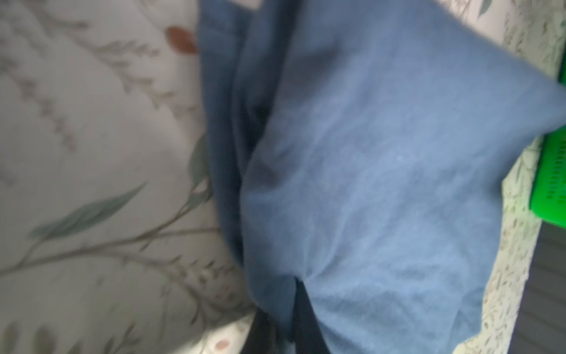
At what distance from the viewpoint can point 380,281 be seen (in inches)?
3.96

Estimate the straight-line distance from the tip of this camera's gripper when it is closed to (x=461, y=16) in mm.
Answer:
199

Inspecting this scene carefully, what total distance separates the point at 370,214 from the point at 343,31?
2.55 inches

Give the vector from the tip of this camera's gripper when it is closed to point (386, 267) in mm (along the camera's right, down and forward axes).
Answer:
(52, -9, 4)

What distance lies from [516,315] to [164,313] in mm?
716

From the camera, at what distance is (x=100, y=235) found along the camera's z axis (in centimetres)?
6.2

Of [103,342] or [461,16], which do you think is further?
[461,16]

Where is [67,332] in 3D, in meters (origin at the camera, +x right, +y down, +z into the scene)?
(-0.067, 0.045, 0.061)

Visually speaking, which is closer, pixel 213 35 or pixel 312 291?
pixel 213 35

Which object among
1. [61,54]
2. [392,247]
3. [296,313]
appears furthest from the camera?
[392,247]

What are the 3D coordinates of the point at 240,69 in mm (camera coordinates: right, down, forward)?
(-15, -36, 71)

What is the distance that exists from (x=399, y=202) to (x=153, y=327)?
109 mm

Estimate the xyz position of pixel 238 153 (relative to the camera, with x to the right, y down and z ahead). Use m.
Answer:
(-0.017, -0.009, 0.077)

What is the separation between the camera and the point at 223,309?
0.086 meters

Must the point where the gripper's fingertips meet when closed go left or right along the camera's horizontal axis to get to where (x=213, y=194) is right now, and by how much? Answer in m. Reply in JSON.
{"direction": "left", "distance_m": 0.026}

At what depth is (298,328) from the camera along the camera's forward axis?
0.219ft

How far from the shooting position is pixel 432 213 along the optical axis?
0.100m

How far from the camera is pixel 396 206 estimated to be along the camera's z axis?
0.088 metres

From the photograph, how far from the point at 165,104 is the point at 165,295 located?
6.4 cm

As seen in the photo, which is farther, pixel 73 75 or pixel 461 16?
pixel 461 16

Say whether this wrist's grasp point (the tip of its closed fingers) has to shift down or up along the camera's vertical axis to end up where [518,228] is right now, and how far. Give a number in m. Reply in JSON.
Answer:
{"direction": "down", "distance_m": 0.029}

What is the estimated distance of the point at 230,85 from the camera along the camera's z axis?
0.238ft

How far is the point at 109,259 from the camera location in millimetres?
64

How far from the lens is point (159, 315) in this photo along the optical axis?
74 millimetres

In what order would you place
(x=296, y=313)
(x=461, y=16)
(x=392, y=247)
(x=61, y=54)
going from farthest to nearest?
(x=461, y=16) > (x=392, y=247) > (x=296, y=313) > (x=61, y=54)

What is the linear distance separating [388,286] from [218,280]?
8.5cm

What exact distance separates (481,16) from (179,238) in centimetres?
25.4
